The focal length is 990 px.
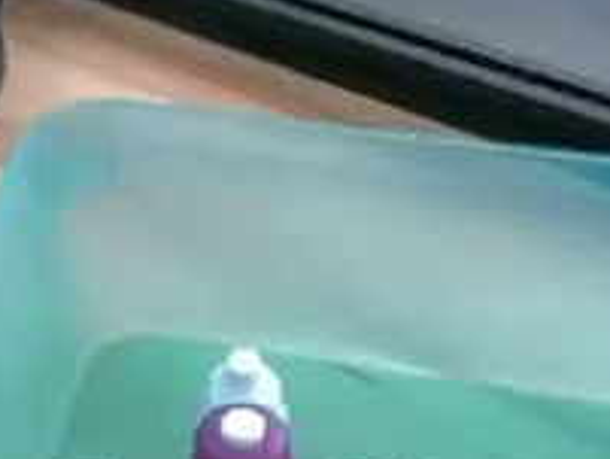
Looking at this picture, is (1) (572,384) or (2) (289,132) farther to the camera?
(1) (572,384)

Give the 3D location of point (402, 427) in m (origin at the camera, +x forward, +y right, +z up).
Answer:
(0.248, 0.023, -0.049)

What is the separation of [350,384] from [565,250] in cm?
6.3

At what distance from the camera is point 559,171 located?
24.5cm

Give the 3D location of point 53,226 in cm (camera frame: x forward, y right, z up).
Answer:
(23.4, -6.1, 0.1)

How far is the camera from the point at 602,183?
0.807ft

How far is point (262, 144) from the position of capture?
23.8cm

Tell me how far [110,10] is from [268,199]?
0.540 ft

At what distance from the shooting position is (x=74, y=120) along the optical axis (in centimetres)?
22.4

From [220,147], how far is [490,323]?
8.9cm

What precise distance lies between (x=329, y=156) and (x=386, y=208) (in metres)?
0.02

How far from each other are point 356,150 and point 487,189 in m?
0.03

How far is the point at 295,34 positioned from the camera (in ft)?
1.16

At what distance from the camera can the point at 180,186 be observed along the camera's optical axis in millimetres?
246

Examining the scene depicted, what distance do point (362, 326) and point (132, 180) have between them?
2.93 inches

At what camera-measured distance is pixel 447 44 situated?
0.34 metres

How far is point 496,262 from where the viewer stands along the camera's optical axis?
268 millimetres

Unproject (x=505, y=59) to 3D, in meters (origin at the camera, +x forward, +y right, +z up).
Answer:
(0.337, 0.061, 0.053)

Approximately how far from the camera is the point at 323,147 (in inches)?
9.49
